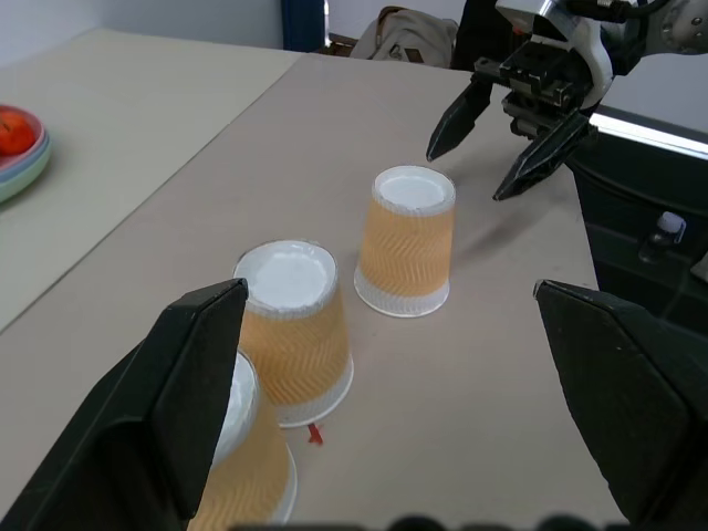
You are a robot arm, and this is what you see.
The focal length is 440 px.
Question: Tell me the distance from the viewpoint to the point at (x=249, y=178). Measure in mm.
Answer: 432 mm

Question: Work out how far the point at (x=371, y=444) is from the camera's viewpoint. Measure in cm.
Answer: 23.6 cm

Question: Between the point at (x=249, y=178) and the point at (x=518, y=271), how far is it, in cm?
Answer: 26.6 cm

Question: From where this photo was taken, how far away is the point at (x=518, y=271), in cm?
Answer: 34.0 cm

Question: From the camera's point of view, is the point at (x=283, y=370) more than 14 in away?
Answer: No

